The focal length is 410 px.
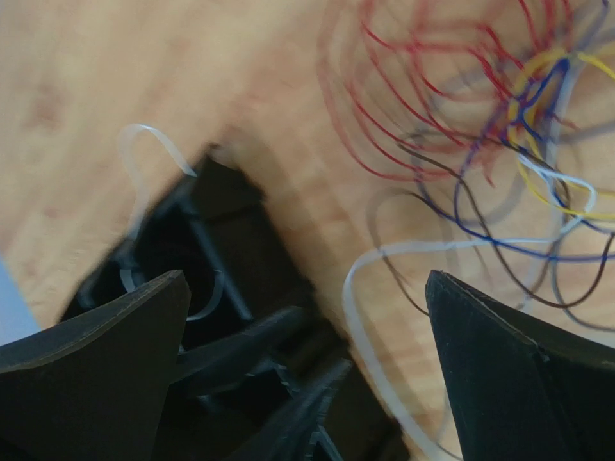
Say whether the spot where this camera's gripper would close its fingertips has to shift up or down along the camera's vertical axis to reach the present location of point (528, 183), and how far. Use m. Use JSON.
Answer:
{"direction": "up", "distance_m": 0.046}

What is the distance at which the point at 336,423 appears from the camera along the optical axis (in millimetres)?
320

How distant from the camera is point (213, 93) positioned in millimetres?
383

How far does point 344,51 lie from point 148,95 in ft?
0.789

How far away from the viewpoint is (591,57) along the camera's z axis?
220mm

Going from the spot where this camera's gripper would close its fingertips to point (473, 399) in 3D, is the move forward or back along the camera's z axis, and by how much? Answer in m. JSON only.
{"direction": "back", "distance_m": 0.045}

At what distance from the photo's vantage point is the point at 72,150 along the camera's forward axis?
22.22 inches

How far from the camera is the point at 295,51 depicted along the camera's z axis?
1.055ft

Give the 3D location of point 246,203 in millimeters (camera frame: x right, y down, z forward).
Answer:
(-54, -24, 368)

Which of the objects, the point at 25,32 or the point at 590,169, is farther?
the point at 25,32

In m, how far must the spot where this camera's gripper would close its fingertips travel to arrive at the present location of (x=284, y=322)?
0.135

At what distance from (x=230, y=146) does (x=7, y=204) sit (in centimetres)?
60.4

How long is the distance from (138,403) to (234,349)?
15.2 centimetres

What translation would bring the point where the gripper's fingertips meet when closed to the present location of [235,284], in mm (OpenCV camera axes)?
(-54, 24, 162)

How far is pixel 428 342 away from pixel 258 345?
0.144 metres

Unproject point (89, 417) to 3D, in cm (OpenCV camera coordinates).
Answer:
(-4.4, 3.8, 8.3)

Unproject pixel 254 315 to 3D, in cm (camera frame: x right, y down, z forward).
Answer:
(-3.9, 6.4, 30.9)

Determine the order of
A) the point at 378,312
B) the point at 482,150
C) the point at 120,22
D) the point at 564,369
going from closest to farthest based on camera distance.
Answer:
the point at 564,369 → the point at 482,150 → the point at 378,312 → the point at 120,22

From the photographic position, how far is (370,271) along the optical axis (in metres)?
0.341

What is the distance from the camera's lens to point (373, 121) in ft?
0.989

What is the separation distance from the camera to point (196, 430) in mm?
243

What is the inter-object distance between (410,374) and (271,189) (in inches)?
7.90

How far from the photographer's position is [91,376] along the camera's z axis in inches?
3.29

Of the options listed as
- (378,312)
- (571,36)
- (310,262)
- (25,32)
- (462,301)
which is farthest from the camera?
(25,32)

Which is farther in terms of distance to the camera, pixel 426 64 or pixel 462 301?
pixel 426 64

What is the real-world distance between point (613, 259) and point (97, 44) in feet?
1.721

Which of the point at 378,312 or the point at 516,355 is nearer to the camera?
the point at 516,355
